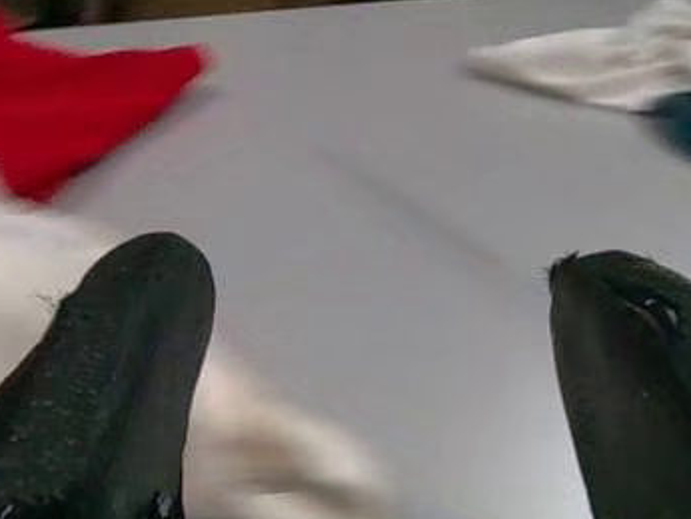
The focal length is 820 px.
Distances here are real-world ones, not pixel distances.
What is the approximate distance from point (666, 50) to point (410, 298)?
13.29 inches

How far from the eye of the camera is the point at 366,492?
8.96 inches

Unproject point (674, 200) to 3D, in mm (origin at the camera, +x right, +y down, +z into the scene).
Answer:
(166, -30, 418)

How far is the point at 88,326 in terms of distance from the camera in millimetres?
75

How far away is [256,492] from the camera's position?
0.209 m

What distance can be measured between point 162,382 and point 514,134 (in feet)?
1.366

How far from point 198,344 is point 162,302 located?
0.019 m

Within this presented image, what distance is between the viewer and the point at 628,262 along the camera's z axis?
3.54 inches

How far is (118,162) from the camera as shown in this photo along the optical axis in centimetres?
39.7

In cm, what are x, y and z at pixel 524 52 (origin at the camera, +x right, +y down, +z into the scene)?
(12.2, -14.1, 55.5)

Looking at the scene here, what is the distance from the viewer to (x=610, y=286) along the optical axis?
8.7 cm

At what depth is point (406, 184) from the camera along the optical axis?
0.406m

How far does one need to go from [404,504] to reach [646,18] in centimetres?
49.9

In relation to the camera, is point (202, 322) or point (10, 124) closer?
point (202, 322)

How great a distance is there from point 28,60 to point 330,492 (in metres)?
0.316

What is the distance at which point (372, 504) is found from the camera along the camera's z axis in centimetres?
22.7

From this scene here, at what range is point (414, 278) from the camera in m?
0.334

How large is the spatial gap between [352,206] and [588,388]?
0.291 meters

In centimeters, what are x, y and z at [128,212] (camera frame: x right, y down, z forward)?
(-9.6, -2.1, 35.8)

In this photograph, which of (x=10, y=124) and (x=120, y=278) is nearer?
(x=120, y=278)
